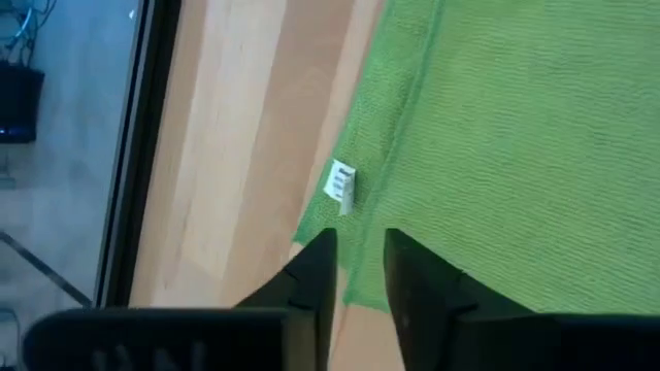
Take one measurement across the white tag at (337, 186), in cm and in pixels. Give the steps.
True span: about 1.8 cm
Edges: (325, 186), (354, 188)
Span in pixels = sqrt((354 - 325)^2 + (188 - 186)^2) = 29 px
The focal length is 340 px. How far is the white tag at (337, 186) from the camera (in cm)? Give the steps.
Distance from the camera = focal length * true span / span in pixels = 340 * 1.8 / 29 = 21.1 cm
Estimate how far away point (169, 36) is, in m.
0.26
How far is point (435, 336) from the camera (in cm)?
6.5
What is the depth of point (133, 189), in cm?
27.4
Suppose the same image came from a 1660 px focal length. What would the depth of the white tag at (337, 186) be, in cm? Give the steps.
Distance from the camera = focal length * true span / span in pixels = 1660 * 1.8 / 29 = 103.0 cm
